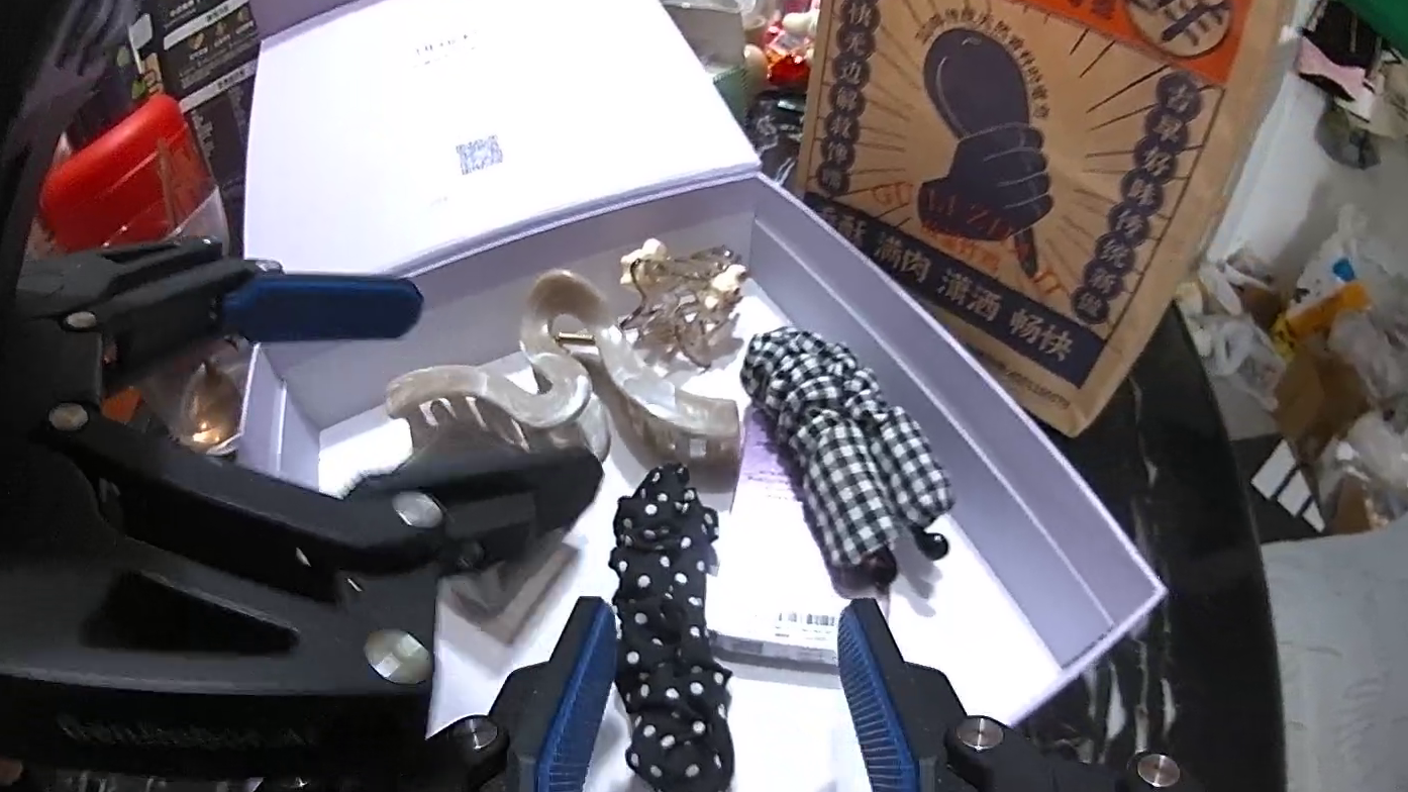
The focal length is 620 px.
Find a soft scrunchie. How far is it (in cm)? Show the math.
Location: (866, 463)
Edge pixels: (798, 471), (911, 417)
Size in pixels = √((911 - 798)² + (471 - 417)²) = 125 px
True size ≈ 3.9 cm
Distance = focal length · true size / size in pixels = 620 · 3.9 / 125 = 19.3 cm
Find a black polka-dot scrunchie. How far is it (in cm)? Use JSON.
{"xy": [669, 677], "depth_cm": 14.9}
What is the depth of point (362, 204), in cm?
21.0
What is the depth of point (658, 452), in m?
0.208
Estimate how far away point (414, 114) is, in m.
0.225
